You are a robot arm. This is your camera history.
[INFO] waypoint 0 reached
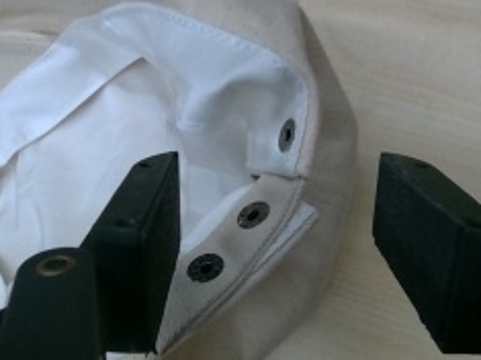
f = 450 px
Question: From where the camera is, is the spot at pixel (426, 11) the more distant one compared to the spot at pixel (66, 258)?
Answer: Yes.

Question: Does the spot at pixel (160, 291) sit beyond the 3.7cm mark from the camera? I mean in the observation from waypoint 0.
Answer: Yes.

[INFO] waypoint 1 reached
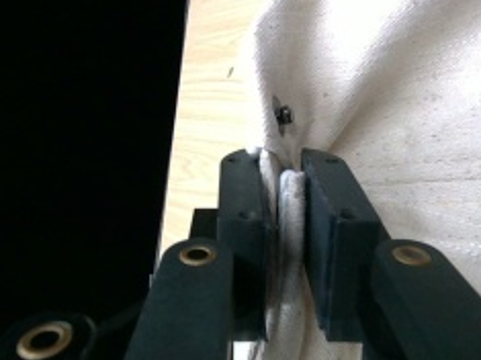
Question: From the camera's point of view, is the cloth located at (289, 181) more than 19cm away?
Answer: No.

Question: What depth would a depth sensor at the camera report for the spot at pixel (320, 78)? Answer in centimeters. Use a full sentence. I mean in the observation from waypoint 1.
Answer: From where the picture was taken, the spot at pixel (320, 78) is about 16.6cm away.

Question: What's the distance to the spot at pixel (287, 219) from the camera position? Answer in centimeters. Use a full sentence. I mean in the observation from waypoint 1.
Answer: The spot at pixel (287, 219) lies at roughly 9.7cm from the camera.

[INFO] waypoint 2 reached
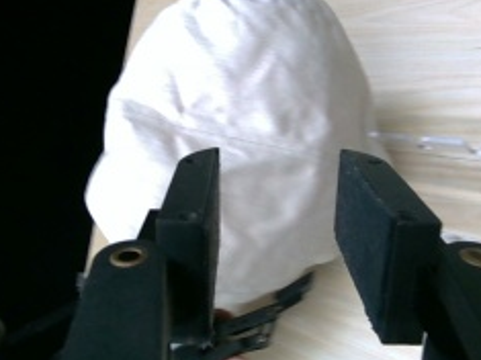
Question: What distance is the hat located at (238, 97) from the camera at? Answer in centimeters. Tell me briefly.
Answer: The camera depth at the hat located at (238, 97) is 25.2cm.

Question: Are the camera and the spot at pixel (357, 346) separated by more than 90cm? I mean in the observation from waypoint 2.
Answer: No.

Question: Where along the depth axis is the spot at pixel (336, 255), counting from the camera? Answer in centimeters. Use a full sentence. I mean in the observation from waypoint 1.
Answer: The photo places the spot at pixel (336, 255) at a depth of 8.1cm.

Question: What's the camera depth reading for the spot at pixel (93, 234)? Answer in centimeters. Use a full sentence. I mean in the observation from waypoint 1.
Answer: Relative to the camera, the spot at pixel (93, 234) sits at a depth of 96.2cm.

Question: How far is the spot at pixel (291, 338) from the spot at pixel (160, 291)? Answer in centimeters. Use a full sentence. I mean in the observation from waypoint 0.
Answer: Measured point to point, the spot at pixel (291, 338) and the spot at pixel (160, 291) are 11.8cm apart.

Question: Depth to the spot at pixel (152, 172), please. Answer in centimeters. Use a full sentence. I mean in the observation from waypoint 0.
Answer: As far as I can tell, the spot at pixel (152, 172) is 9.0cm from the camera.

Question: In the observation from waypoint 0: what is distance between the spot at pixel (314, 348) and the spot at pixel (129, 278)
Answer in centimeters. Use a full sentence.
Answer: Measured point to point, the spot at pixel (314, 348) and the spot at pixel (129, 278) are 13.1cm apart.

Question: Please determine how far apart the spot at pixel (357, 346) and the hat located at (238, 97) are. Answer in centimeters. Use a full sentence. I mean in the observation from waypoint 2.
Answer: The distance from the spot at pixel (357, 346) to the hat located at (238, 97) is 26.0cm.

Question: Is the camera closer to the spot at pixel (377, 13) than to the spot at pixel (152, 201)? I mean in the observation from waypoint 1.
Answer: Yes.

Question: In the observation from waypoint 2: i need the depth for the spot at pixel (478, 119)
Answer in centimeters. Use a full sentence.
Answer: The camera sees the spot at pixel (478, 119) at a depth of 34.4cm.

